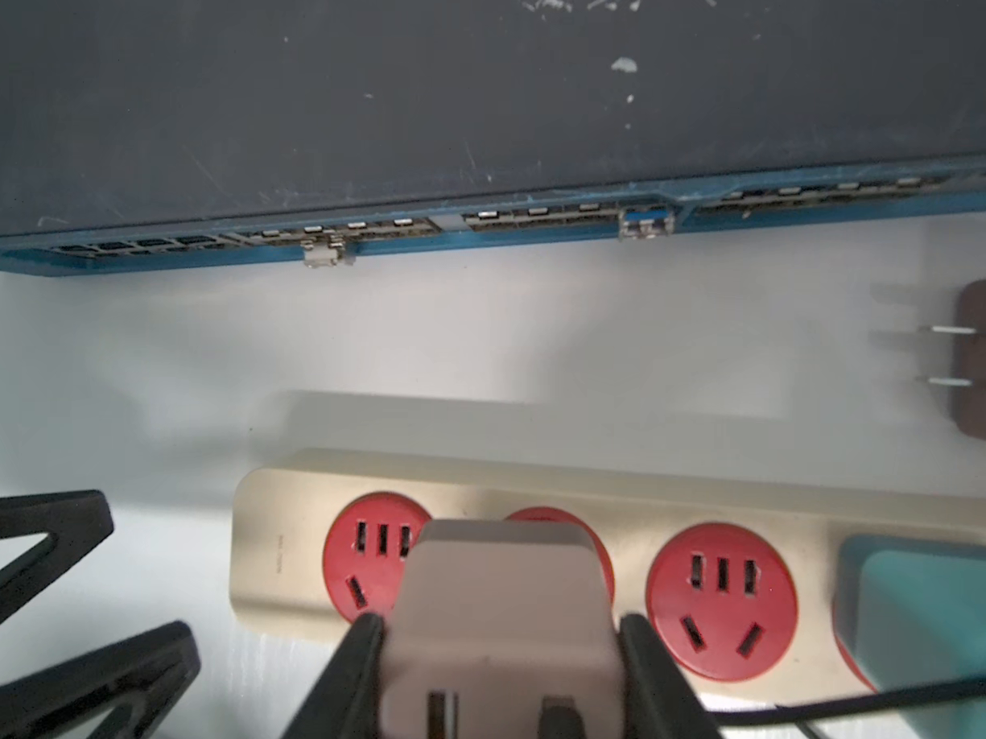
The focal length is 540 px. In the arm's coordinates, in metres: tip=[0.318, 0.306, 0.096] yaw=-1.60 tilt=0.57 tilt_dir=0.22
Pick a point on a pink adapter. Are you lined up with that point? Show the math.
Pink adapter: pixel (500, 584)
Spot straight below the gripper: (501, 641)
Offset right in the picture ≈ -0.001 m
Offset up in the picture ≈ 0.007 m
Picture right, in the arm's axes = (cos(yaw), sin(yaw)) = (cos(-1.60), sin(-1.60)) = (-0.029, -1.000)
Picture up, in the arm's axes = (-sin(yaw), cos(yaw)) = (1.000, -0.029)
Move = offset right × picture right + offset up × picture up = -0.001 × (-0.029, -1.000) + 0.007 × (1.000, -0.029) = (0.007, 0.001) m
Goal = tip + move = (0.318, 0.306) + (0.007, 0.001) = (0.325, 0.307) m
Distance to move = √(0.007² + 0.001²) = 0.007 m
Lined up (within 0.02 m)? 0.007 < 0.02, so yes
